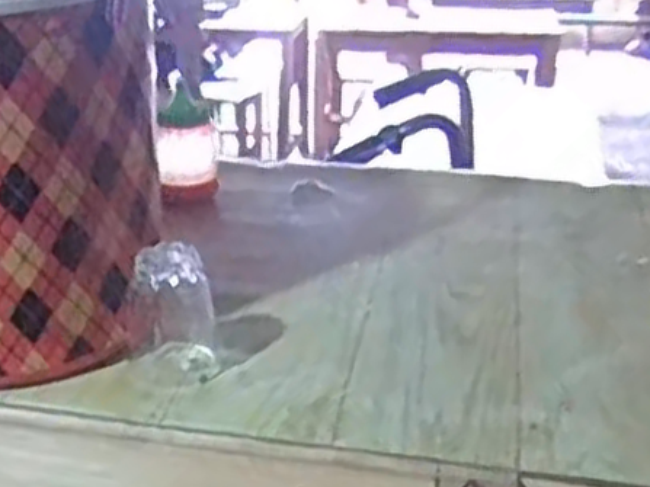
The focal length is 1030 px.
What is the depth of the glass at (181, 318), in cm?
79.6
